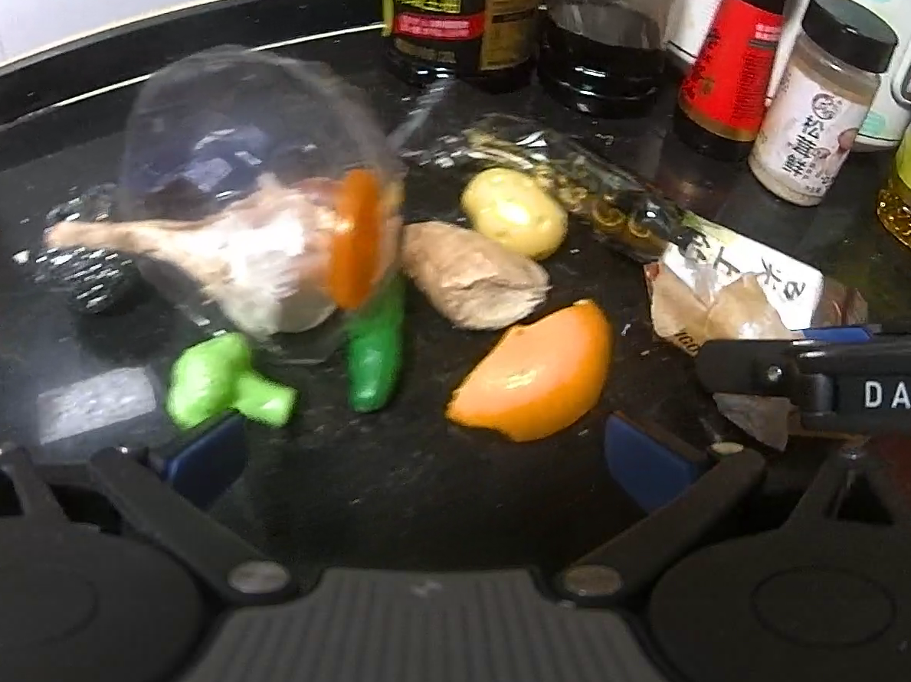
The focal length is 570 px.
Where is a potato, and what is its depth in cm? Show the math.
Pixel: (512, 210)
Edges: (467, 182), (564, 238)
Size in pixels = √((564 − 467)² + (238 − 182)²) = 112 px
Actual size ≈ 4.7 cm
Depth = focal length × actual size / size in pixels = 570 × 4.7 / 112 = 23.9 cm
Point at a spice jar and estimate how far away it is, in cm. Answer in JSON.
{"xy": [817, 98], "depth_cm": 24.1}
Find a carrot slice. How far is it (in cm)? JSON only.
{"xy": [352, 236], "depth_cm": 17.2}
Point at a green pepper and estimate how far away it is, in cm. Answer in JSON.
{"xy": [375, 359], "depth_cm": 19.4}
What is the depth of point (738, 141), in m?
0.30
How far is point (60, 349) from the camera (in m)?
0.21
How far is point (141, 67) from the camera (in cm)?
35.8
